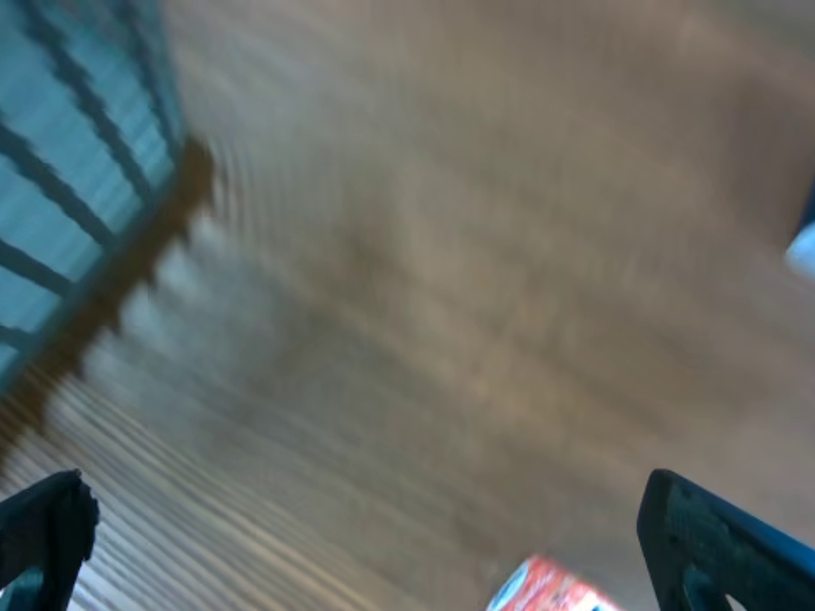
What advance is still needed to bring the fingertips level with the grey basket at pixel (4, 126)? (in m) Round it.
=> About 0.13 meters
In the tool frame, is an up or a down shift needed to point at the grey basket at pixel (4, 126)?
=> Up
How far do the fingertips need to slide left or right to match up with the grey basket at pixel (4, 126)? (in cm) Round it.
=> 13 centimeters to the left
